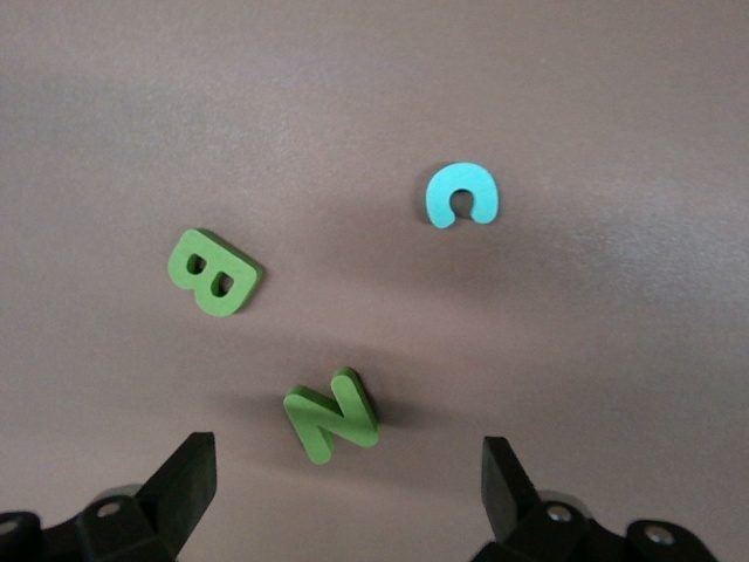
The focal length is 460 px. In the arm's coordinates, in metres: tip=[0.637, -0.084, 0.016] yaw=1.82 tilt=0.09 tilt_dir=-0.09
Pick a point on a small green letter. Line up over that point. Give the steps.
Small green letter: pixel (204, 262)
Spot straight below the gripper: (352, 438)
Offset right in the image ≈ -0.055 m
Offset up in the image ≈ 0.070 m
Image right, in the arm's axes = (cos(yaw), sin(yaw)) = (cos(1.82), sin(1.82)) = (-0.247, 0.969)
Image up, in the arm's axes = (-sin(yaw), cos(yaw)) = (-0.969, -0.247)
Move = offset right × image right + offset up × image up = -0.055 × (-0.247, 0.969) + 0.070 × (-0.969, -0.247) = (-0.054, -0.071) m
Goal = tip + move = (0.637, -0.084) + (-0.054, -0.071) = (0.583, -0.155) m
Distance to move = √((-0.054)² + (-0.071)²) = 0.089 m
Lined up to begin with (within 0.02 m)? 0.089 ≥ 0.02, so no
